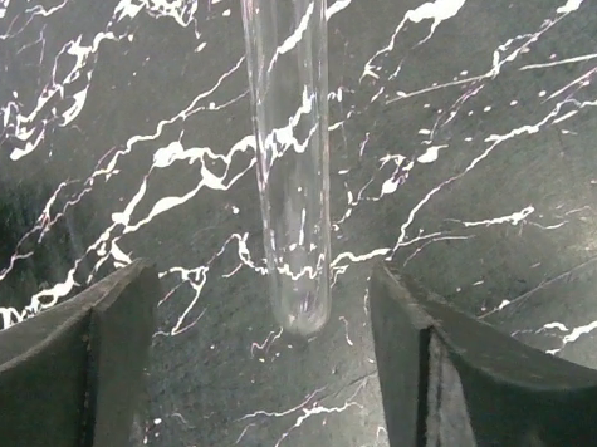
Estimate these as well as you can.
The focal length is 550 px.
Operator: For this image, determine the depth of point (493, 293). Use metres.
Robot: Around 0.221 m
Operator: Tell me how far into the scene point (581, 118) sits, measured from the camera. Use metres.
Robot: Around 0.214 m
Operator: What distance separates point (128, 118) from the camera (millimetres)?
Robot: Around 323 mm
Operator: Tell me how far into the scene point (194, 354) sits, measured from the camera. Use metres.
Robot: Around 0.283 m
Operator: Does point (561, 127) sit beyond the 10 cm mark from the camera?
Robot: Yep
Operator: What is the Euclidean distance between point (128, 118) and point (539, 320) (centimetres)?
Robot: Around 24.6 cm
